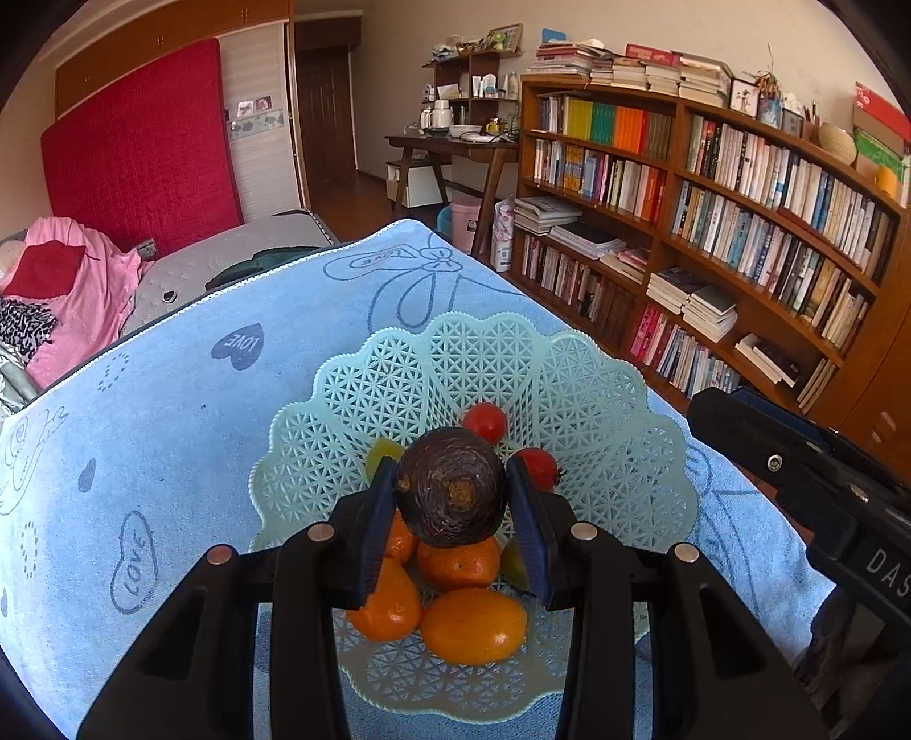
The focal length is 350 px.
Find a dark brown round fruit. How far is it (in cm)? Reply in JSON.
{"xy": [450, 484], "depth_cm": 10.7}
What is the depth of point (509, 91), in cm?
152.0
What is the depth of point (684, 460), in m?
0.138
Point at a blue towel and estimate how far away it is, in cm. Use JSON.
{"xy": [156, 448], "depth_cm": 21.5}
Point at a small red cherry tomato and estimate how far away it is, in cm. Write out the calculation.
Location: (485, 420)
Endpoints: (468, 409), (505, 432)
Size in the image = √((505 - 468)² + (432 - 409)²) = 44 px
Physical size ≈ 2.6 cm
Distance from the camera = focal length · physical size / size in the image = 350 · 2.6 / 44 = 20.7 cm
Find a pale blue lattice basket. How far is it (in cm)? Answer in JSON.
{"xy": [574, 402], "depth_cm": 20.6}
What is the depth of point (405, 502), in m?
0.107
